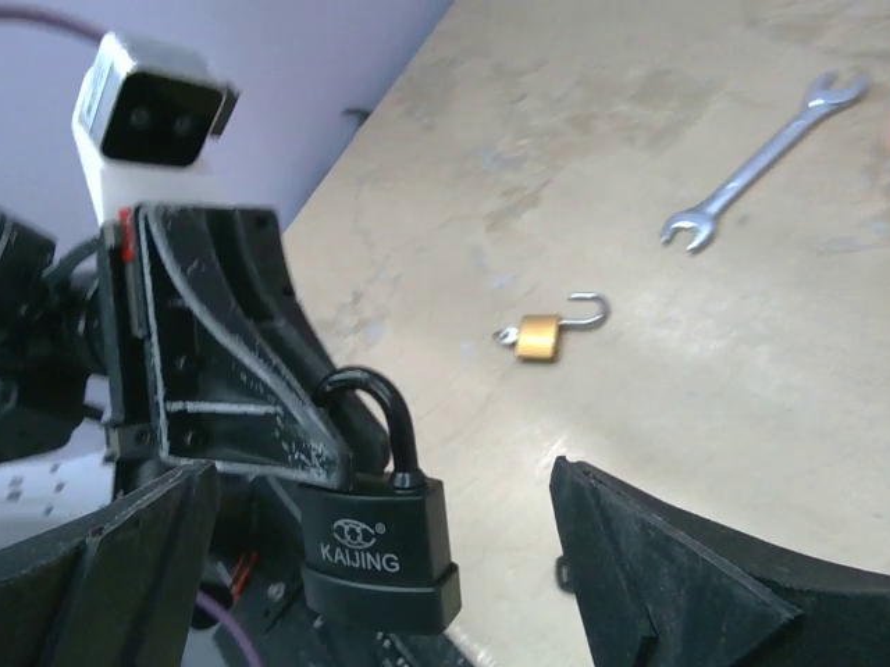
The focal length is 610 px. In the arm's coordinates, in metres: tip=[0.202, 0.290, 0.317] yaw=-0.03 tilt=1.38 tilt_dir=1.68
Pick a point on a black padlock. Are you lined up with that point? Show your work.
Black padlock: at (380, 575)
Where the gripper would land, going straight down: (667, 589)
Error right in the picture: about -0.041 m
Error up in the picture: about -0.019 m (as if seen from straight overhead; perspective puts the point's pixel above the landing spot)
Picture right, in the arm's axes = (cos(yaw), sin(yaw)) = (cos(-0.03), sin(-0.03)) = (1.000, -0.030)
Picture up, in the arm's axes = (-sin(yaw), cos(yaw)) = (0.030, 1.000)
Move = error right * picture right + error up * picture up = -0.041 * (1.000, -0.030) + (-0.019) * (0.030, 1.000) = (-0.042, -0.018) m
New position = tip + move = (0.202, 0.290) + (-0.042, -0.018) = (0.160, 0.272) m
Length of the move = sqrt((-0.042)^2 + (-0.018)^2) = 0.046 m
Lined up (within 0.02 m)? 0.046 >= 0.02, so no
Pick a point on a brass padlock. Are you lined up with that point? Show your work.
Brass padlock: at (531, 339)
Where the gripper would land, going straight down: (667, 589)
Error right in the picture: about -0.060 m
Error up in the picture: about 0.188 m
Picture right, in the arm's axes = (cos(yaw), sin(yaw)) = (cos(-0.03), sin(-0.03)) = (1.000, -0.030)
Picture up, in the arm's axes = (-sin(yaw), cos(yaw)) = (0.030, 1.000)
Move = error right * picture right + error up * picture up = -0.060 * (1.000, -0.030) + 0.188 * (0.030, 1.000) = (-0.054, 0.190) m
New position = tip + move = (0.202, 0.290) + (-0.054, 0.190) = (0.148, 0.480) m
Length of the move = sqrt((-0.054)^2 + 0.190^2) = 0.198 m
Lined up (within 0.02 m)? 0.198 >= 0.02, so no
